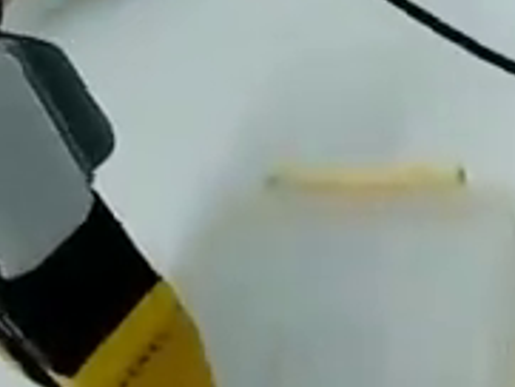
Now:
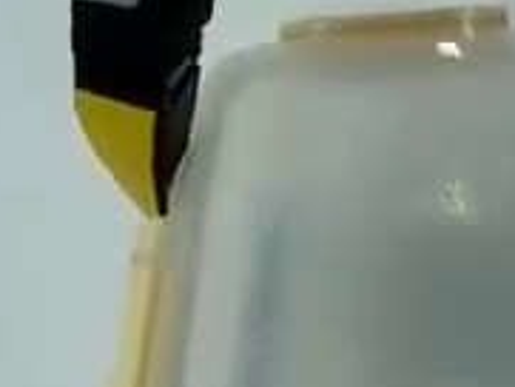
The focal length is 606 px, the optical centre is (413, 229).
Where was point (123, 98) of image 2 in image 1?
moved
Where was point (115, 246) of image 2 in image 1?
out of view
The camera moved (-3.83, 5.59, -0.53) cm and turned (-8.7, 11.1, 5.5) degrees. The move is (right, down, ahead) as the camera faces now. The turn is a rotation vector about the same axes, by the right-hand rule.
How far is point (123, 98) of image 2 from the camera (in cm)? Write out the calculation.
In image 1: it moved, so can't triangulate
Depth by eye ≈ 12.0 cm
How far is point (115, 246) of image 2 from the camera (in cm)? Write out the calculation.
In image 1: out of view, so can't triangulate
Depth by eye ≈ 22.3 cm
